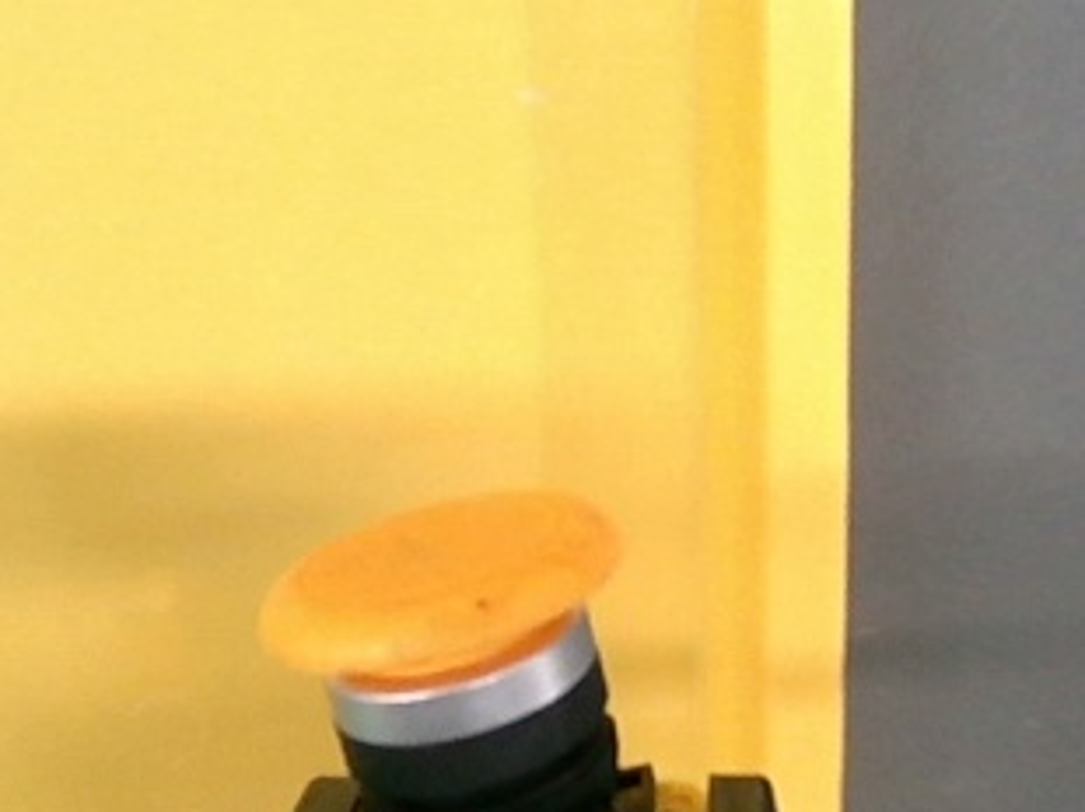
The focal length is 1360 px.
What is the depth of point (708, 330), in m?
0.256
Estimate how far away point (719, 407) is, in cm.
25.7
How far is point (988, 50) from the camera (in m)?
0.250
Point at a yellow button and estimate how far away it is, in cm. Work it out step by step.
Position in the image: (442, 589)
Edge pixels: (262, 643), (616, 542)
Size in the image = √((616 − 262)² + (643 − 542)²) = 368 px
Actual size ≈ 3.9 cm
Distance = focal length × actual size ÷ size in the image = 1360 × 3.9 ÷ 368 = 14.4 cm
